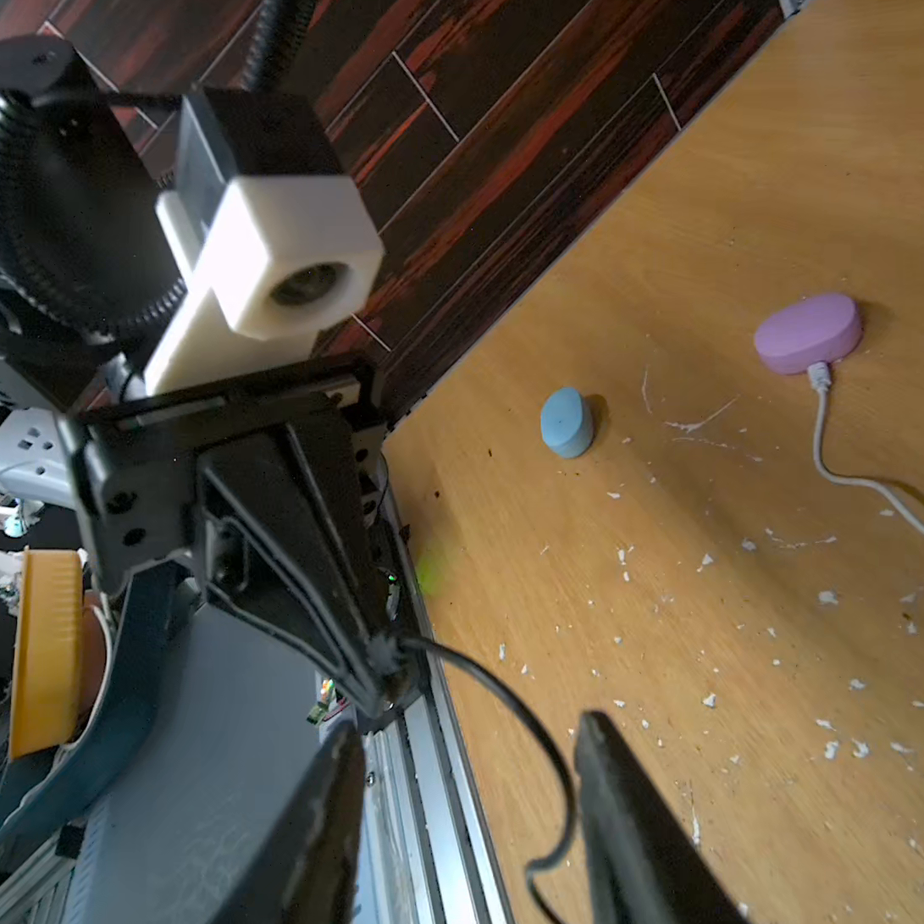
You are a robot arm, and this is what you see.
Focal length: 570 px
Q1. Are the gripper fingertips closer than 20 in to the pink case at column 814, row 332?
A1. yes

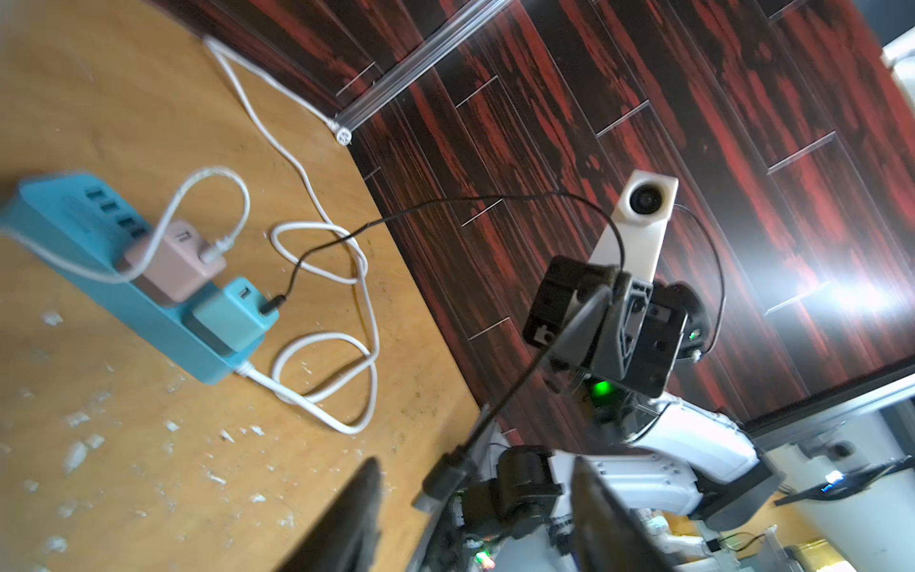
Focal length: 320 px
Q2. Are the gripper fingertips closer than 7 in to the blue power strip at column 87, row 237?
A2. no

